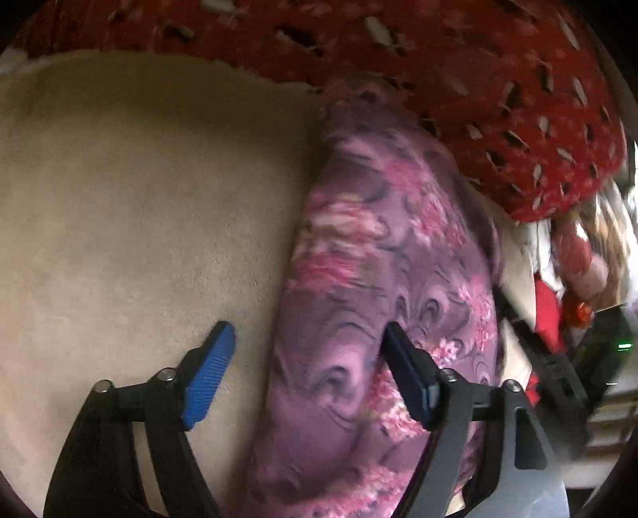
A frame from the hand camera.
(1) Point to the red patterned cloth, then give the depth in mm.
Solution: (459,80), 148 mm
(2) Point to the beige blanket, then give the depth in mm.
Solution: (132,207), 99 mm
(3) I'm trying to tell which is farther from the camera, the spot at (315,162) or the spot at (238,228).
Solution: The spot at (315,162).
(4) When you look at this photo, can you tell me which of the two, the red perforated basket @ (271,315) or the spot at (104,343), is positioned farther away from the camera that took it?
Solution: No red perforated basket visible.
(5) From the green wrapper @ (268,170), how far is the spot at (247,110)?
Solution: No green wrapper visible.
